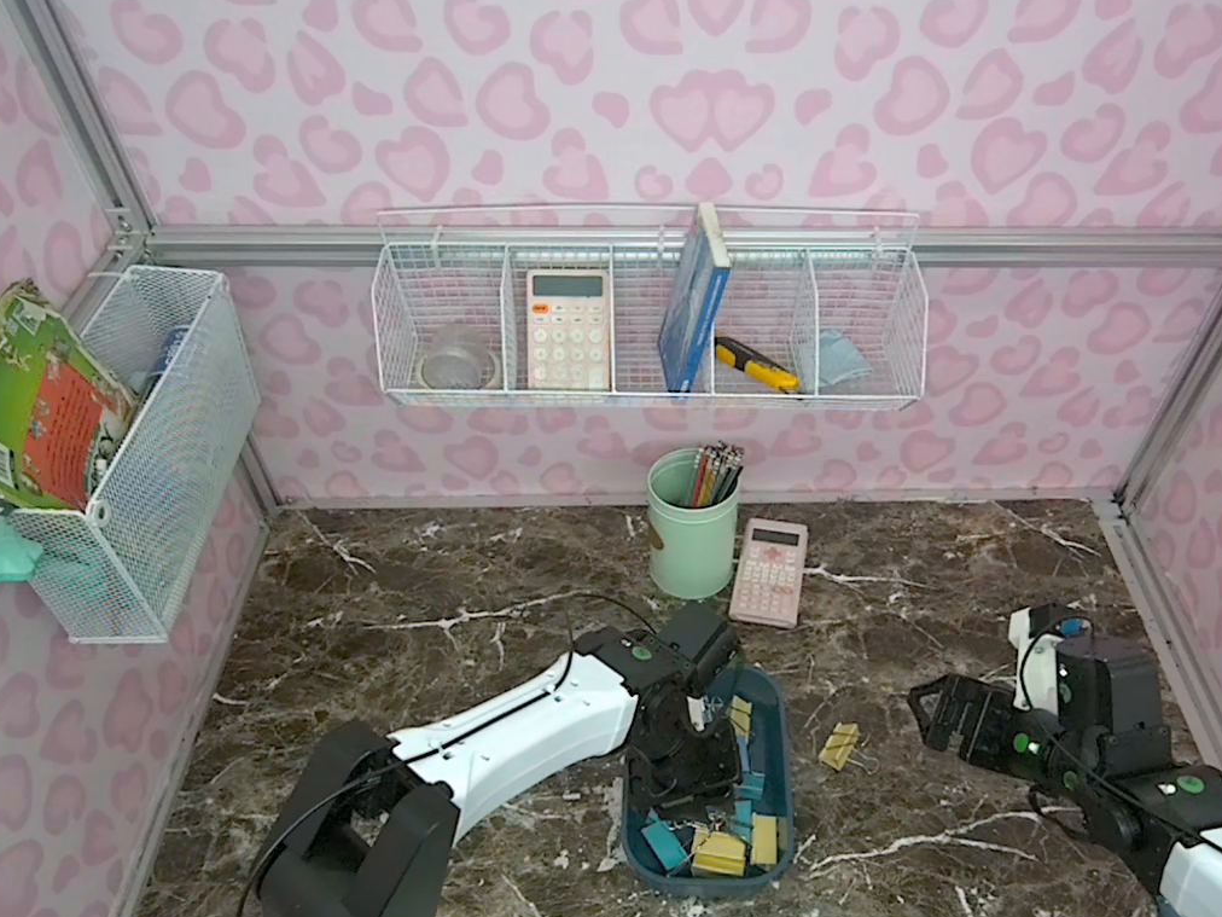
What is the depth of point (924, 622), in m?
1.10
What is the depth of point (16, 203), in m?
0.80
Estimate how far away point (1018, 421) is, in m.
1.18
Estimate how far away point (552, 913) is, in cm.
88.0
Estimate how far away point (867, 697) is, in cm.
103.5
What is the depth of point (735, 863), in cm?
88.8
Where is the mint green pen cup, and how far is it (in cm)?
(694, 556), 111.0 cm
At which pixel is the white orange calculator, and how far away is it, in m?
(566, 309), 0.955 m
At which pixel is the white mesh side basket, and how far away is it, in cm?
(118, 567), 74.0 cm
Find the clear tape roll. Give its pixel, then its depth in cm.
(441, 369), 99.0 cm
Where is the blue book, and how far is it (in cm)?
(696, 301), 88.8 cm
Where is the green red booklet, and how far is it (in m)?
(40, 415), 0.745 m
